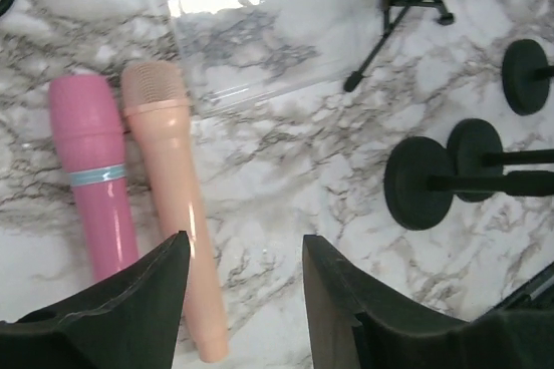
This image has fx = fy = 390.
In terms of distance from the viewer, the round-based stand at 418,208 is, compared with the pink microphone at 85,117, farther.
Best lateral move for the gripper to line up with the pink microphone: left.
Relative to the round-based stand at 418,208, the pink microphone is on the left in the image.
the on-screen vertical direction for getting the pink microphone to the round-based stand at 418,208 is down
